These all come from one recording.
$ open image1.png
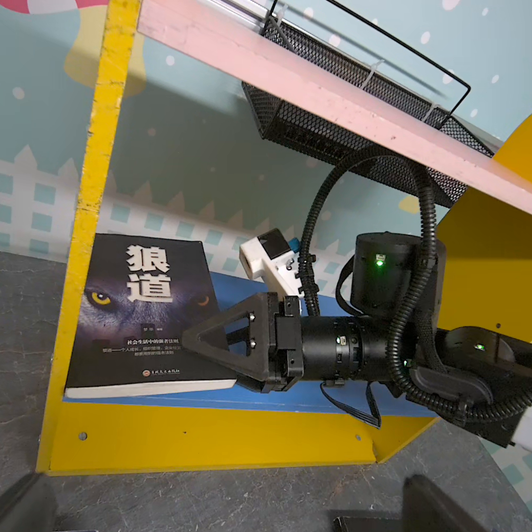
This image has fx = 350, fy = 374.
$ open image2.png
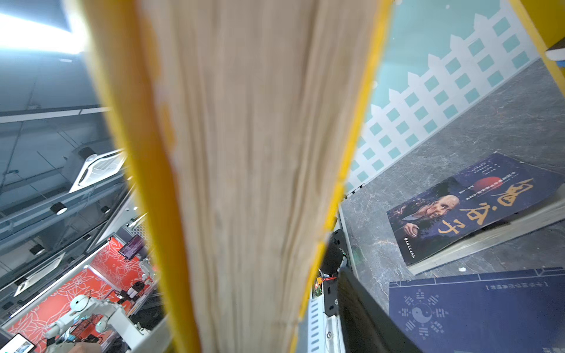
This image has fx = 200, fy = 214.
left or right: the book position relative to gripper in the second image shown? right
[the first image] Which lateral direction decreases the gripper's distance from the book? left
